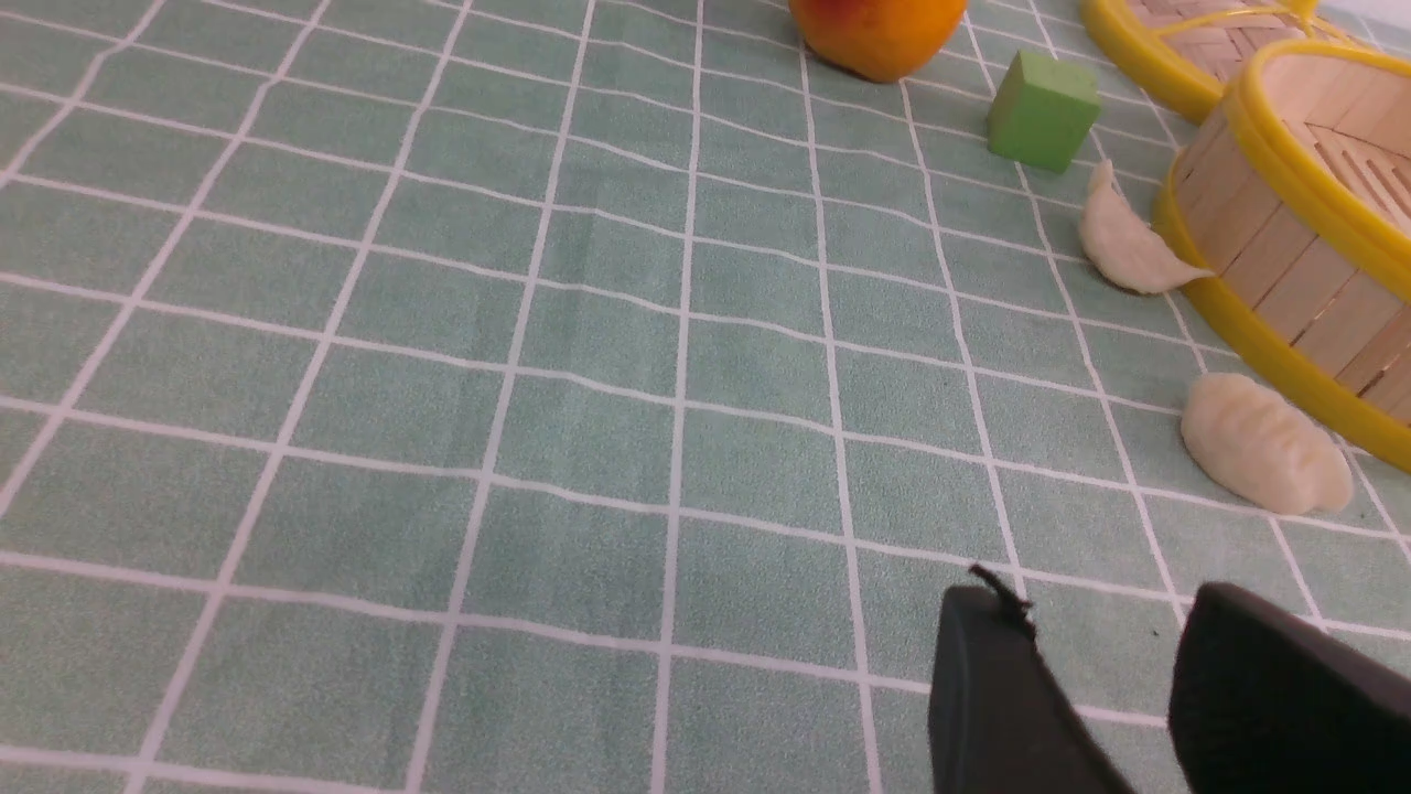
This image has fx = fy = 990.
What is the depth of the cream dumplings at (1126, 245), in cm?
37.3
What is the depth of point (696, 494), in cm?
25.9
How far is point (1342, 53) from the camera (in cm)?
45.9
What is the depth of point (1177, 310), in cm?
39.6
